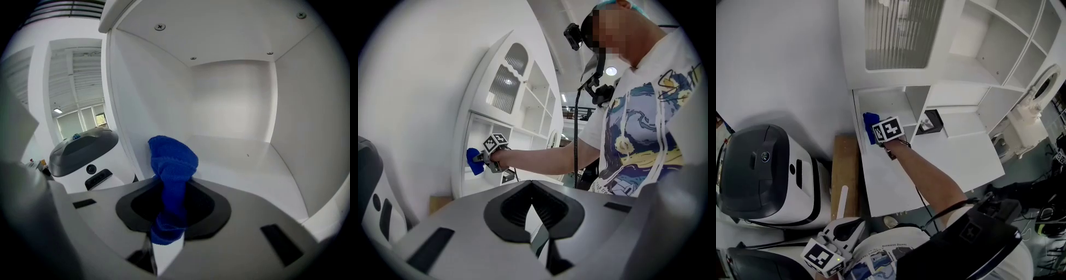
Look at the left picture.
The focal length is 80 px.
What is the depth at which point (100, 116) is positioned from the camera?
411.6 centimetres

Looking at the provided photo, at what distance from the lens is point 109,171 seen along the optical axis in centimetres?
38.2

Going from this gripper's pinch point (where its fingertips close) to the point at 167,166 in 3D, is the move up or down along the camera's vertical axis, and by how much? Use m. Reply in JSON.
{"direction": "up", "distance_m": 0.023}

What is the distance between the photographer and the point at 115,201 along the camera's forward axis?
0.044m

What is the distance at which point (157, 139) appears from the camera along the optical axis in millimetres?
100

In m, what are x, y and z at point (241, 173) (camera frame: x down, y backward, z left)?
(0.059, -0.111, -0.111)

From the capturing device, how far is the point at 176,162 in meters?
0.087

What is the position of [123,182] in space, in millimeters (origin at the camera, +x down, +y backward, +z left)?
(292, -458, 340)

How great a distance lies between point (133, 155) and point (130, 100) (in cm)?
7.3

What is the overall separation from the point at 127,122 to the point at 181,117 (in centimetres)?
14.1

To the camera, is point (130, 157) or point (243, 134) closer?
point (130, 157)

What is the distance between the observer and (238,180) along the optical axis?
0.102 meters

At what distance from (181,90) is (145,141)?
0.156 meters

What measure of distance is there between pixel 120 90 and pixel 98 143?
44.7 centimetres

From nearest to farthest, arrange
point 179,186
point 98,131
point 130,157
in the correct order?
point 179,186 < point 130,157 < point 98,131

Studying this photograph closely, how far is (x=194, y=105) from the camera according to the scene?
271 mm

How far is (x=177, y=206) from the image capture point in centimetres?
7.8

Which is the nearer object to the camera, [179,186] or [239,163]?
[179,186]

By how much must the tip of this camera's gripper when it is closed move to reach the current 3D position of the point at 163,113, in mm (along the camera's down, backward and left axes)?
(-98, -42, 14)

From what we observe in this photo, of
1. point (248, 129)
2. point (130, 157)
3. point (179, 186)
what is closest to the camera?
point (179, 186)

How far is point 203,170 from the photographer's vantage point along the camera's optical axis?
13.8cm

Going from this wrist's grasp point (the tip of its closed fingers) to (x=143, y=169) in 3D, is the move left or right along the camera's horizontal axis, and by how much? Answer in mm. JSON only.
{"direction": "left", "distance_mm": 42}

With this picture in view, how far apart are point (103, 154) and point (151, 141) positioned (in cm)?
45.1

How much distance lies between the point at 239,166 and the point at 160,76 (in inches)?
8.56

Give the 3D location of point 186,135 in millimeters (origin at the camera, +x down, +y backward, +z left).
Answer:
(-7, -250, -35)

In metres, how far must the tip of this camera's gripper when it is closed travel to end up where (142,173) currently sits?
0.046

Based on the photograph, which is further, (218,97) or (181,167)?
(218,97)
